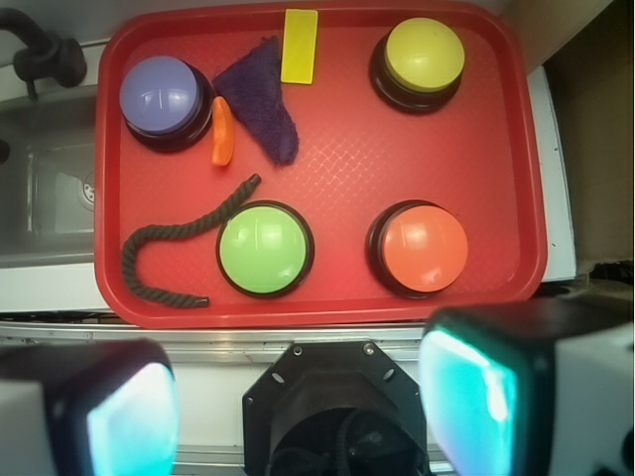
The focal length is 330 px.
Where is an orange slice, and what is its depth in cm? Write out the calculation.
Pixel: (223, 134)
Endpoints: (222, 167), (224, 98)
Span in pixels = √((224 − 222)² + (167 − 98)²) = 69 px
Physical span ≈ 6.1 cm
Depth = focal length × physical span / span in pixels = 330 × 6.1 / 69 = 29.2 cm
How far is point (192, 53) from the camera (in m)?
0.307
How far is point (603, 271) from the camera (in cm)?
28.7
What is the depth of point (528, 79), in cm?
31.2
